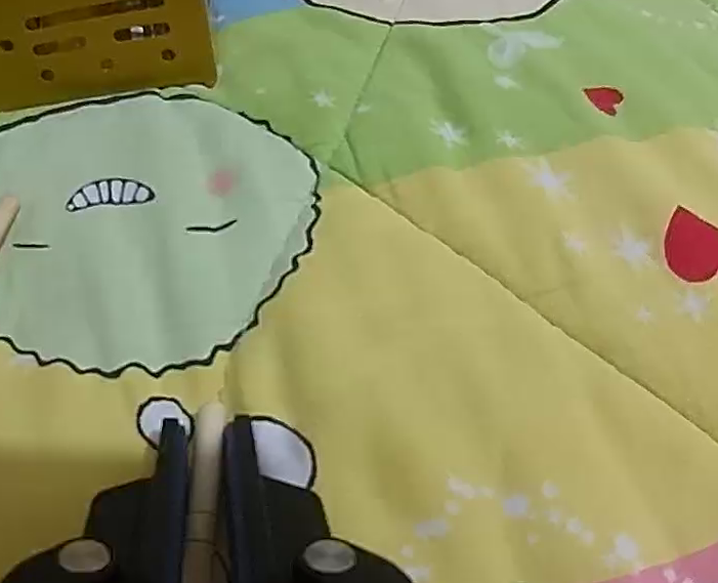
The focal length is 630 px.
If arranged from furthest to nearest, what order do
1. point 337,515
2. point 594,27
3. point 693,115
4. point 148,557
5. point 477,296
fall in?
1. point 594,27
2. point 693,115
3. point 477,296
4. point 337,515
5. point 148,557

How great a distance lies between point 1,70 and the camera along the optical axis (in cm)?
18.8

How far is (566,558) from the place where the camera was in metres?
0.109

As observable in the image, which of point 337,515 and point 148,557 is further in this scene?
point 337,515

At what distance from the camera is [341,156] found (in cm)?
17.9

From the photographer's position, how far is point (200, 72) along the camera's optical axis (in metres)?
0.207

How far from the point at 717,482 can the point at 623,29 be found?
0.182 meters

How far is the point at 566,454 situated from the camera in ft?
0.401

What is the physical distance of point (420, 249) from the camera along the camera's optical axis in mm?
156

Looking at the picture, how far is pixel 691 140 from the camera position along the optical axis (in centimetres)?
18.1

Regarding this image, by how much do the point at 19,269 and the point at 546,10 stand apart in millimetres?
217

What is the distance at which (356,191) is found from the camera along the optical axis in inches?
6.70

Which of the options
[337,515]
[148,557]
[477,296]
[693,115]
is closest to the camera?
[148,557]

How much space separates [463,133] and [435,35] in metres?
0.060

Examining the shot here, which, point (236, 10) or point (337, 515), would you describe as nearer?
point (337, 515)

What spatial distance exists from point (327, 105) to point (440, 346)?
95 millimetres

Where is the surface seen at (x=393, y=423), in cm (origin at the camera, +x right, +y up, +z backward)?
(0.8, -2.6, -12.6)

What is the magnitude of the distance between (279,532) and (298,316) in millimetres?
63

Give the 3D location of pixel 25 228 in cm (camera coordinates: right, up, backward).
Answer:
(-9.2, 1.7, -15.7)

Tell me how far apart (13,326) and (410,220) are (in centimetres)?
10.4

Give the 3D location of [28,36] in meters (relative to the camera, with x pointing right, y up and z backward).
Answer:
(-0.110, 0.089, -0.182)

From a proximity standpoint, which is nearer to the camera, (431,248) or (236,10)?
(431,248)

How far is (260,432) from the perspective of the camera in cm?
12.4
